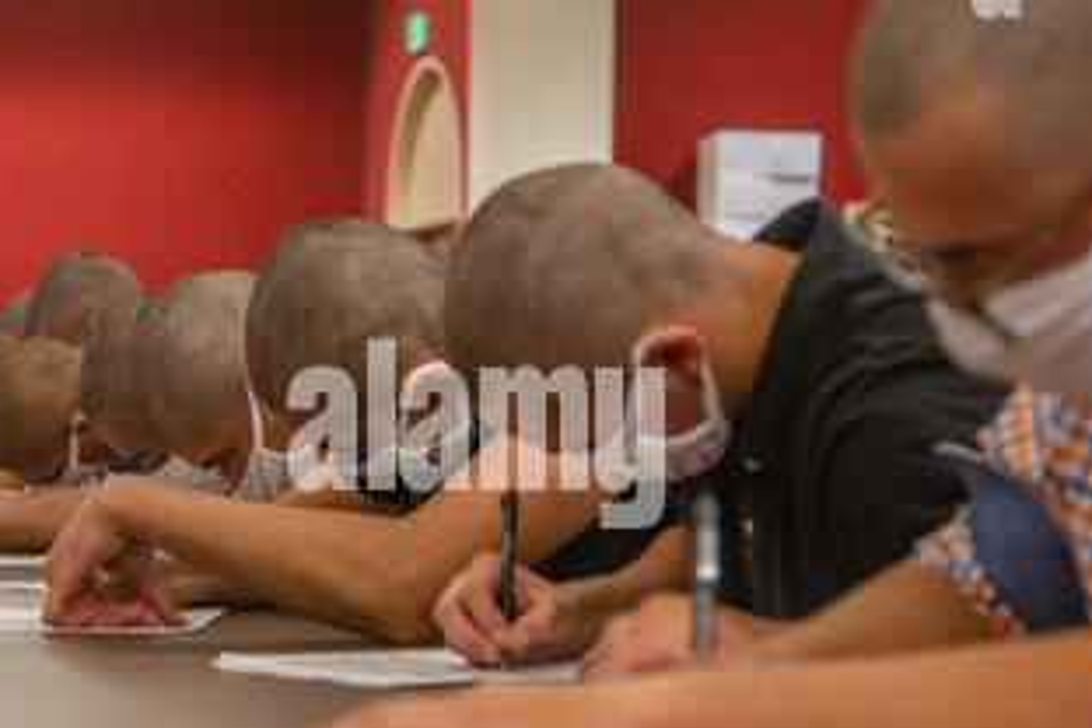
What is the distance between the camera and point (610, 397)? (Unit: metres) Digits only.
=> 1.98
Am I right that the eyeglasses at (1041, 236) is closer to the camera than point (565, 250), or not? Answer yes or no.
=> Yes.
Please estimate how far the eyeglasses at (1041, 236) lies from the pen at (509, 572). (Unit: metres) Digits only.
=> 0.71
